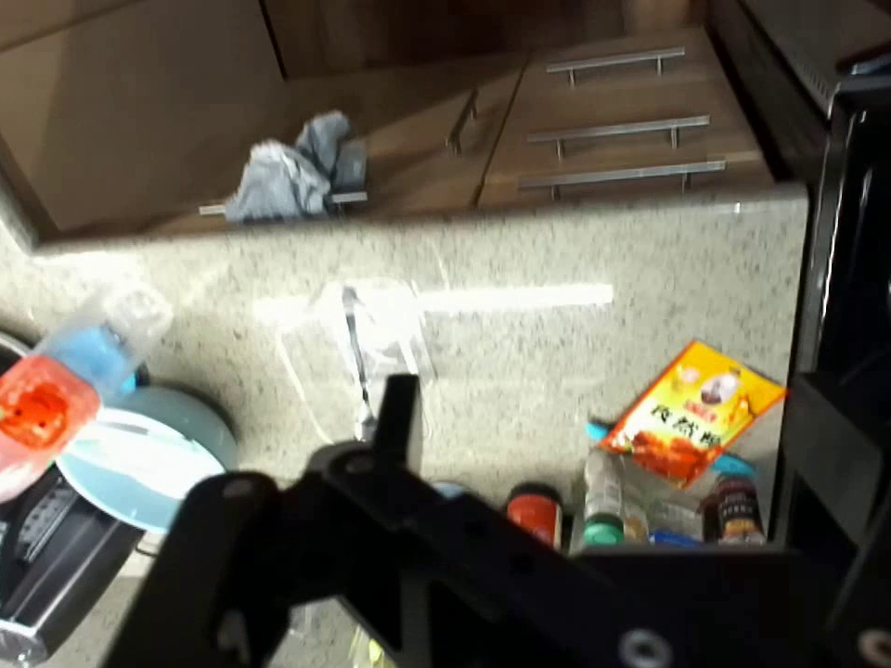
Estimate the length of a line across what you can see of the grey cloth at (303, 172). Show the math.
Physical span ≈ 16.6 cm
Edge pixels: (226, 209), (356, 148)
Span in the image = √((356 − 226)² + (209 − 148)²) = 144 px
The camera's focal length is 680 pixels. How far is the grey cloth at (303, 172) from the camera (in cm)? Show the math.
Distance = focal length × physical span / span in the image = 680 × 16.6 / 144 = 78.4 cm
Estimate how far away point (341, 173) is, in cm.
76.5
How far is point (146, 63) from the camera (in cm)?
96.1
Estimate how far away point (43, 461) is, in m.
0.586
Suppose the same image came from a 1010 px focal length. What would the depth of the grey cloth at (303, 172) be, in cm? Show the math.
Distance = focal length × physical span / span in the image = 1010 × 16.6 / 144 = 116.4 cm
